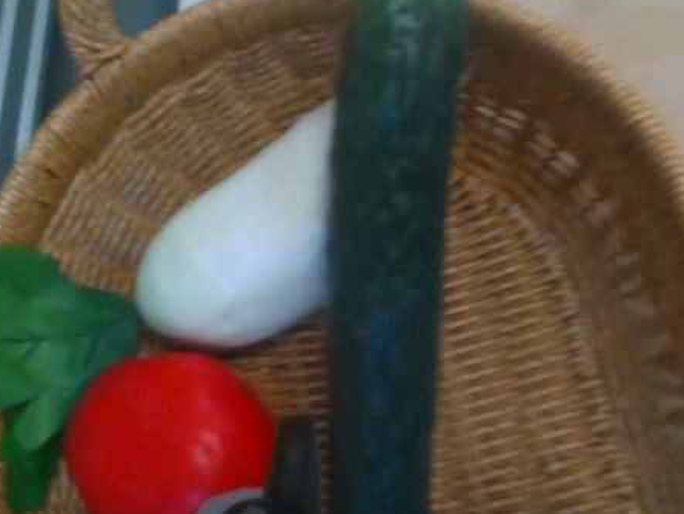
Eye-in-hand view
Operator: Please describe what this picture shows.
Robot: The picture shows a woven basket holding a long dark green cucumber, a smooth white vegetable, and a round red object beside some green leaves.
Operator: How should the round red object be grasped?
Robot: It should be gripped gently around its sides to avoid squashing or dropping it.
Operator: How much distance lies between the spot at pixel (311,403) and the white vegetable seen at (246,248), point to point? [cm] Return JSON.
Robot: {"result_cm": 7.5}
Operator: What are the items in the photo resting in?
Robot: A woven basket
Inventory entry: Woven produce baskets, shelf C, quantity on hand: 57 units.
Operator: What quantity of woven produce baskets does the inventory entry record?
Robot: 57 units
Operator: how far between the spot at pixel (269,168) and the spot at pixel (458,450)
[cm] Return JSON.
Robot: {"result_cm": 12.2}
